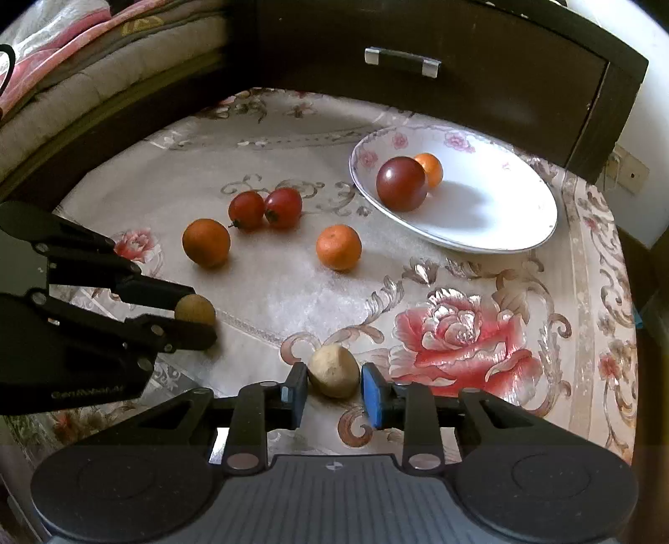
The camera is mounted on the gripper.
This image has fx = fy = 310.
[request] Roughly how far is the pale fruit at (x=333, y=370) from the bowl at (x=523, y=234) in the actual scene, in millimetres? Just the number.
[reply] 174
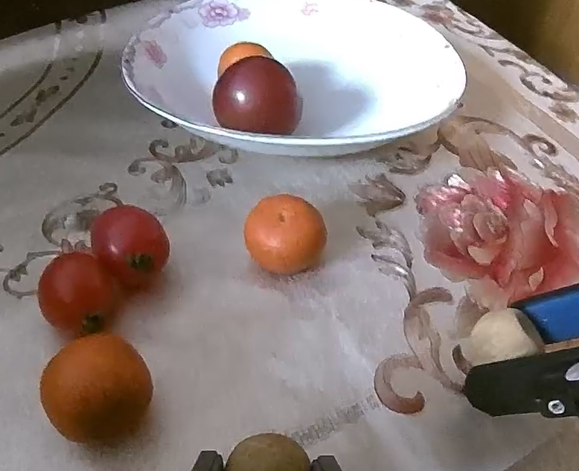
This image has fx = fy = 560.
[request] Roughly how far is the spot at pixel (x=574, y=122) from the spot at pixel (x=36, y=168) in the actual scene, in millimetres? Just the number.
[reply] 298
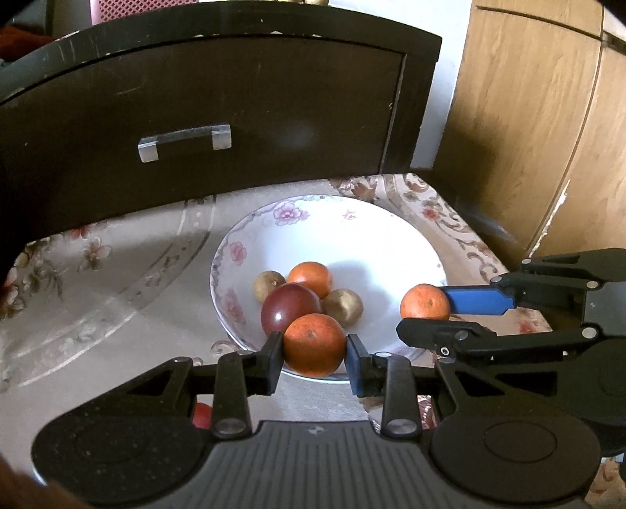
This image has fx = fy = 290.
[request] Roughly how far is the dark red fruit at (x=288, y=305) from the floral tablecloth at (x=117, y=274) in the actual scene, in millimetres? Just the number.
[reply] 167
